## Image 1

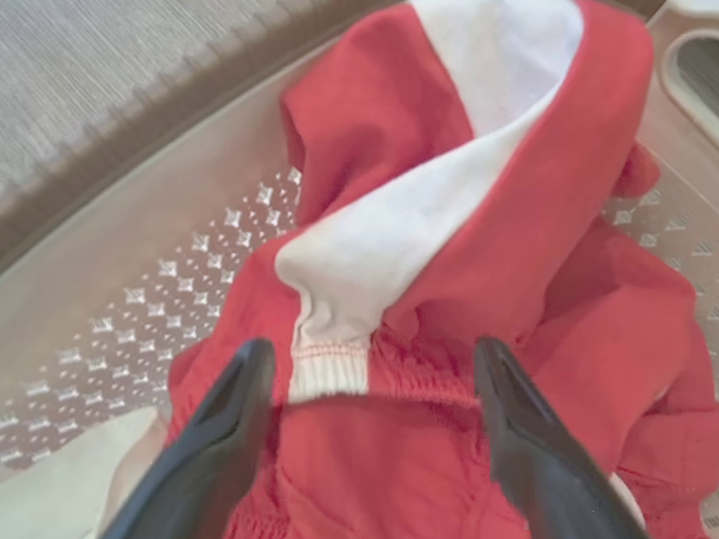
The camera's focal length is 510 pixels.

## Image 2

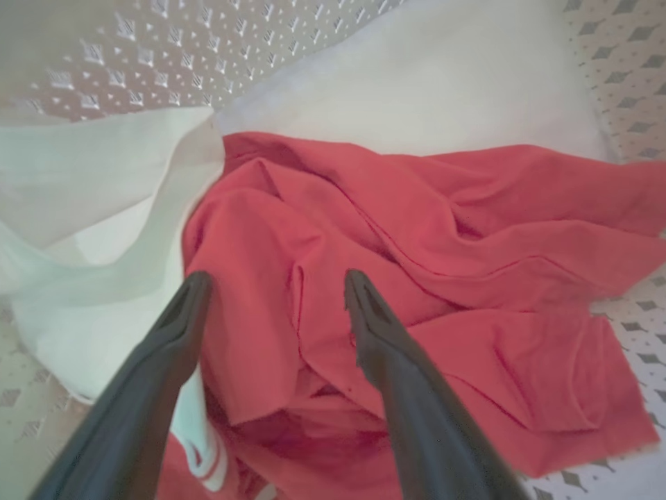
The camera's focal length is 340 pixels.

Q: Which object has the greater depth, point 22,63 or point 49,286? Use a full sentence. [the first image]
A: Of point 22,63 and point 49,286, the one sitting further away is point 22,63.
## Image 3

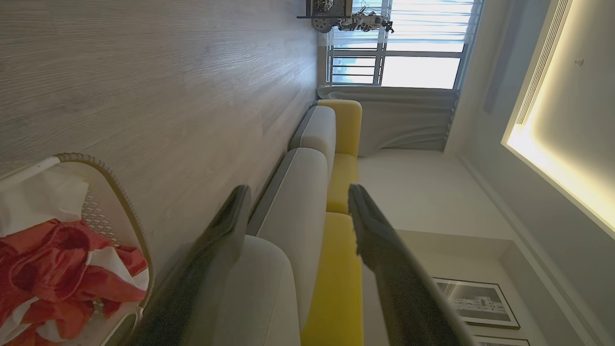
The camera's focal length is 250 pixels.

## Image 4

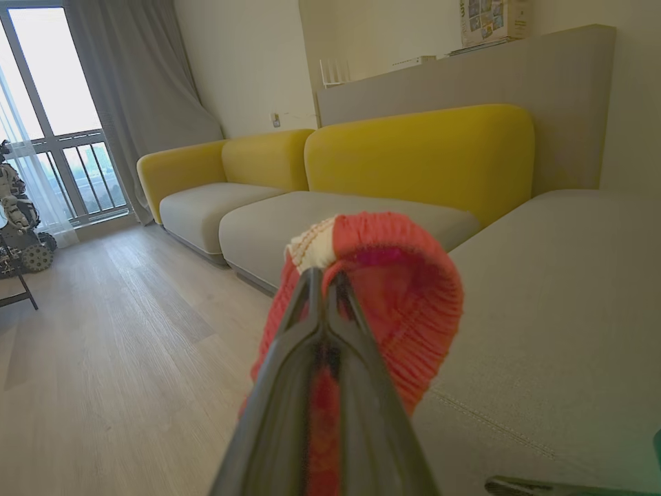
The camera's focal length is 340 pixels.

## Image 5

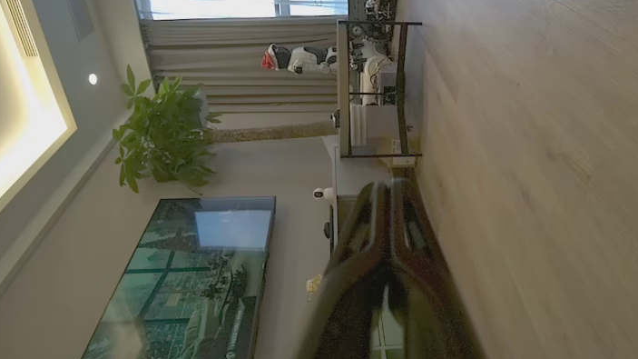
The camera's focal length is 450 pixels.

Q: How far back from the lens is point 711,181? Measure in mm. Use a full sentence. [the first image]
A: From the lens, point 711,181 is about 149 mm away.
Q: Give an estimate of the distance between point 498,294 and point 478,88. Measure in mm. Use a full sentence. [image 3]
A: The actual distance between point 498,294 and point 478,88 is close to 2761 mm.
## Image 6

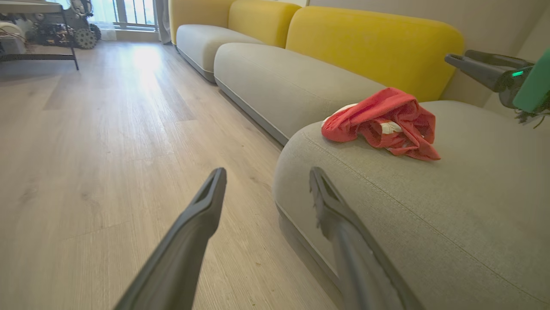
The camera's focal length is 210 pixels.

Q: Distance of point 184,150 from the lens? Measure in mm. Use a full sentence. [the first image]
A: The camera is separated from point 184,150 by 124 mm.
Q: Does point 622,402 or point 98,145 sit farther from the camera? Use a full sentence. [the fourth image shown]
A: In terms of distance to the camera, between point 622,402 and point 98,145 the larger belongs to point 98,145.
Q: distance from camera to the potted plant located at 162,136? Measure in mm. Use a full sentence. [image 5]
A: The distance between the lens and the potted plant located at 162,136 is 3829 mm.
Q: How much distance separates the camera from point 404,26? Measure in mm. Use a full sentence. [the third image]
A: Point 404,26 has a depth from the camera of 3283 mm.
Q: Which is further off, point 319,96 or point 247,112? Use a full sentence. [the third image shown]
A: As for point 319,96 and point 247,112, the farther away is point 319,96.
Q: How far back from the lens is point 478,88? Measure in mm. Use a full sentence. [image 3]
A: The z-distance from the camera to point 478,88 is 3504 mm.
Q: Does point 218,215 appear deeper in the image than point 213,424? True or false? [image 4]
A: true
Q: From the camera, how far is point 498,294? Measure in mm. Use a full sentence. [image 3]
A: The camera sees point 498,294 at a depth of 2276 mm.
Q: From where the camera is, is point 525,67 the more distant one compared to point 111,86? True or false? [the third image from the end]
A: false
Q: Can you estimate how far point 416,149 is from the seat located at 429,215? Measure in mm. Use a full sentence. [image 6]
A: The distance from the seat located at 429,215 to point 416,149 is 137 mm.
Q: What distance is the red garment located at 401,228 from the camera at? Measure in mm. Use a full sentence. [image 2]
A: From where the picture was taken, the red garment located at 401,228 is about 151 mm away.
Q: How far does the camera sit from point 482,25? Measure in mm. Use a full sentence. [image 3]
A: Point 482,25 appears at a camera distance of 3125 mm.
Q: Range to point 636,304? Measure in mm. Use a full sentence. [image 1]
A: As far as I can tell, point 636,304 is 159 mm from the camera.
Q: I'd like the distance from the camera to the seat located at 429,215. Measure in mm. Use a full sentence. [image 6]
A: The seat located at 429,215 is at a depth of 322 mm.
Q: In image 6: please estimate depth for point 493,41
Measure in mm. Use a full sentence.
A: The camera sees point 493,41 at a depth of 933 mm.
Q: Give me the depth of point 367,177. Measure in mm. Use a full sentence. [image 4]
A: Seen from the camera, point 367,177 lies at a depth of 1622 mm.
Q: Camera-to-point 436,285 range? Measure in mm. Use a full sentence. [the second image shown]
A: Measured from the camera, point 436,285 is 157 mm away.
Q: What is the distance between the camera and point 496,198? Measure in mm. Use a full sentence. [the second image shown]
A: The depth of point 496,198 is 163 mm.
